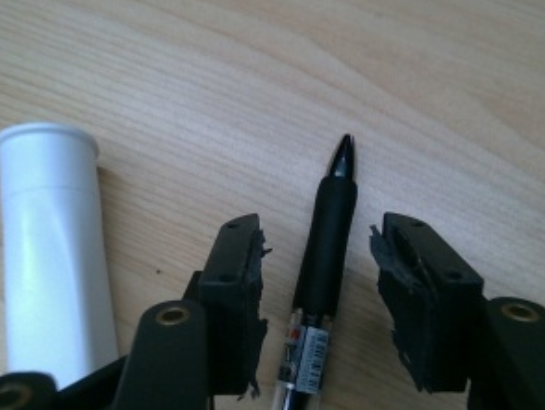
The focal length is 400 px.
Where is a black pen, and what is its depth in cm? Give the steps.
Pixel: (316, 299)
Opposite edges: (297, 285), (339, 293)
Size in pixels = √((339 − 297)² + (293 − 285)²) = 43 px
True size ≈ 1.2 cm
Depth = focal length × true size / size in pixels = 400 × 1.2 / 43 = 11.2 cm
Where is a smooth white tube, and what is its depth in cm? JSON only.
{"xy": [56, 295], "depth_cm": 9.6}
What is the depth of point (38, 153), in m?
0.104
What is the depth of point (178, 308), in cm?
6.7
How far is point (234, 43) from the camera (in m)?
0.144
